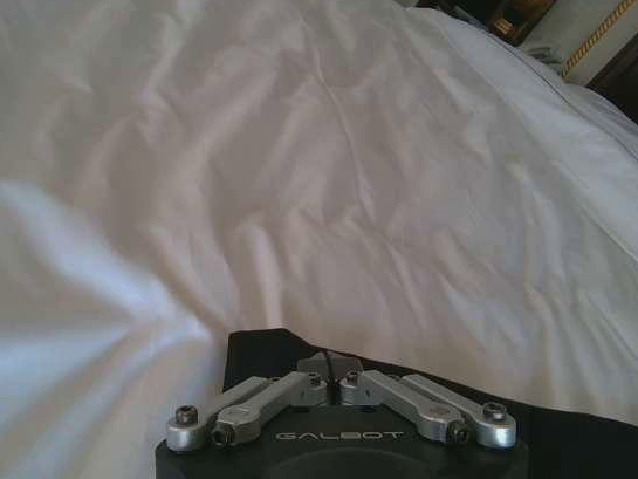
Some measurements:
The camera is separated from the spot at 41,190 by 0.264 m.
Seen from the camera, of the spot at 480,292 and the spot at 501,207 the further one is the spot at 501,207.
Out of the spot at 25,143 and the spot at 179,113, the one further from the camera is the spot at 179,113.
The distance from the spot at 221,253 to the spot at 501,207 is 0.468 m.
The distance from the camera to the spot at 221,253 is 0.299 m.
